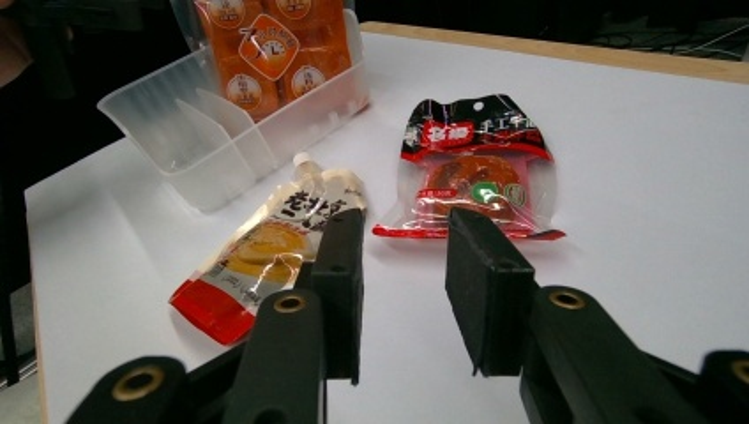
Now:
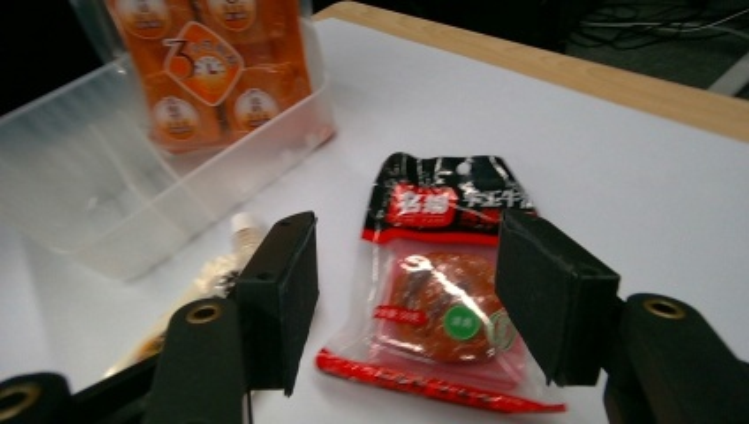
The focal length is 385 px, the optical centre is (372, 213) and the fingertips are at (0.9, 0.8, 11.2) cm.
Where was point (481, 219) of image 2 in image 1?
[495, 137]
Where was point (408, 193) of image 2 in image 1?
[435, 128]
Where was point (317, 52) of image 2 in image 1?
[356, 35]
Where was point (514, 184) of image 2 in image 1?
[519, 112]
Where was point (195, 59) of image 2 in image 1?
[262, 43]
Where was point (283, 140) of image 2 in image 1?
[329, 104]
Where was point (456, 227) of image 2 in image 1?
[475, 143]
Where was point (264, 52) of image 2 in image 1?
[315, 36]
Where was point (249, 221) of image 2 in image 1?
[308, 157]
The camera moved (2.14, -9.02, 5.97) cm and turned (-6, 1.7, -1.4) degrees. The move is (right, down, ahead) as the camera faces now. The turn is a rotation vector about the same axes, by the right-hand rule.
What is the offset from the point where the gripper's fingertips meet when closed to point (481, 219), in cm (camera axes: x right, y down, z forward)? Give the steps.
Same point in image 1: (495, 137)
Lens distortion: small
With the camera's turn undone = (495, 137) rotated by (6, -1.7, 1.4) degrees = (488, 98)
Shift in y = 98 - 219 = -121 px
Pixels from centre = 98 - 213 = -115 px
Depth = (focal length · move down - pixels from centre · move ahead) / shift = (385 · (-9.02) - (-115) · 5.97) / (-121) = (-3472.7 - (-686.55)) / (-121) = -2786.15 / (-121) = 23.0 cm
Right of the camera = (x - centre x) · depth / focal length = (481 - 372) · 23.0 / 385 = 6.5 cm
Down from the camera = (y - centre y) · depth / focal length = (219 - 213) · 23.0 / 385 = 0.4 cm
Offset = (right, down, depth) - fingertips = (6.5, 0.4, 23.0) - (0.9, 0.8, 11.2) = (5.6, -0.4, 11.8) cm
Between the fingers? no
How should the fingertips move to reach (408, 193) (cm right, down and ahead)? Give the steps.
Same point in image 1: (435, 128)
Lens distortion: small
With the camera's turn undone = (435, 128) rotated by (6, -1.7, 1.4) degrees = (428, 87)
Shift in y = 87 - 193 = -106 px
Pixels from centre = 87 - 213 = -126 px
Depth = (focal length · move down - pixels from centre · move ahead) / shift = (385 · (-9.02) - (-126) · 5.97) / (-106) = (-3472.7 - (-752.22)) / (-106) = -2720.48 / (-106) = 25.7 cm
Right of the camera = (x - centre x) · depth / focal length = (408 - 372) · 25.7 / 385 = 2.4 cm
Down from the camera = (y - centre y) · depth / focal length = (193 - 213) · 25.7 / 385 = -1.3 cm
Offset = (right, down, depth) - fingertips = (2.4, -1.3, 25.7) - (0.9, 0.8, 11.2) = (1.5, -2.1, 14.5) cm
Between the fingers? no
